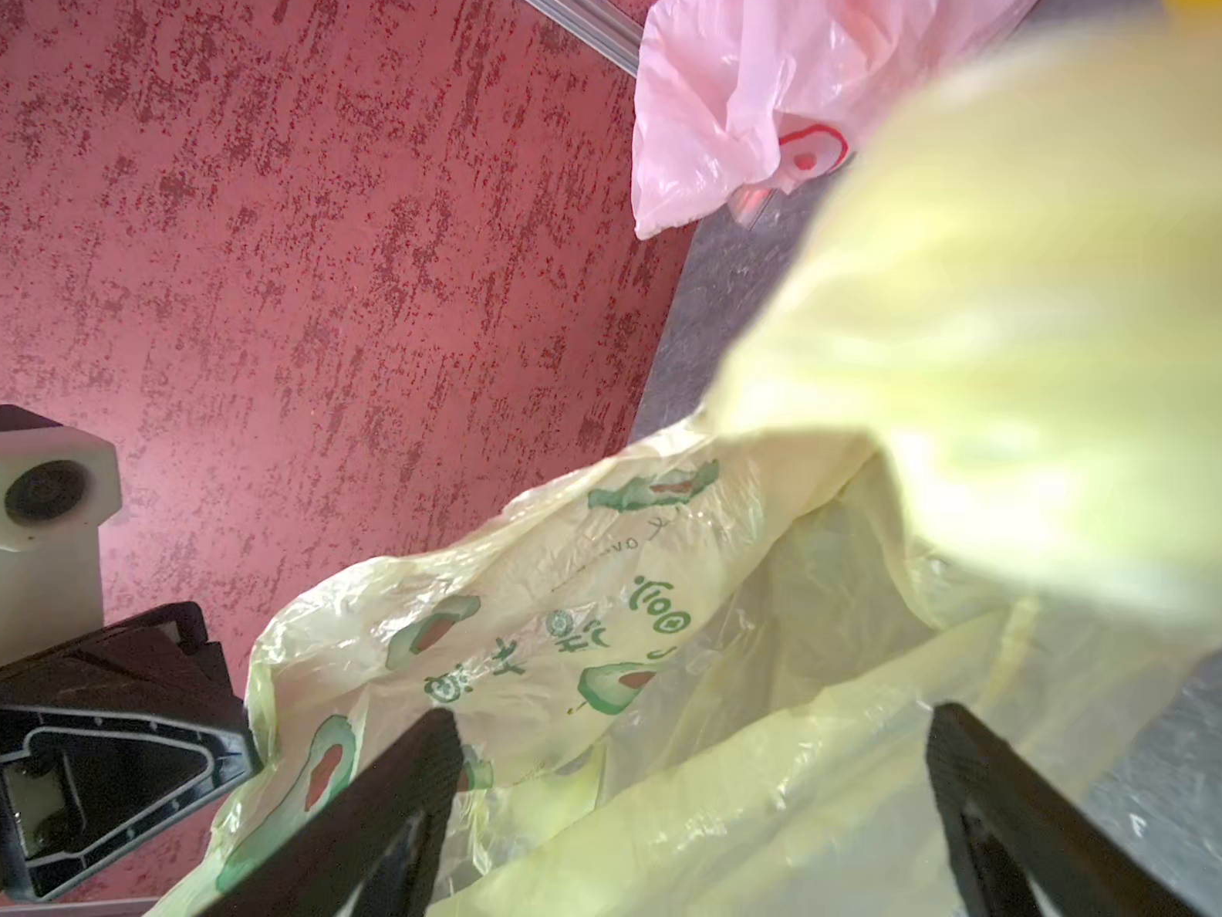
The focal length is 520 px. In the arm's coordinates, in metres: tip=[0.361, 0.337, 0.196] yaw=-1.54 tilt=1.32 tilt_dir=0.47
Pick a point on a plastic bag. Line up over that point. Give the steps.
Plastic bag: at (773, 76)
Going straight down, the gripper lands at: (1153, 786)
Gap right in the image ≈ 0.010 m (as if seen from straight overhead; perspective puts the point's pixel left of the landing spot)
Gap up in the image ≈ 0.294 m
Image right, in the arm's axes = (cos(yaw), sin(yaw)) = (cos(-1.54), sin(-1.54)) = (0.031, -1.000)
Image up, in the arm's axes = (-sin(yaw), cos(yaw)) = (1.000, 0.031)
Move = gap right × image right + gap up × image up = 0.010 × (0.031, -1.000) + 0.294 × (1.000, 0.031) = (0.294, -0.001) m
Goal = tip + move = (0.361, 0.337) + (0.294, -0.001) = (0.655, 0.336) m
Length of the move = √(0.294² + (-0.001)²) = 0.294 m
Lined up to begin with (within 0.02 m)? 0.294 ≥ 0.02, so no
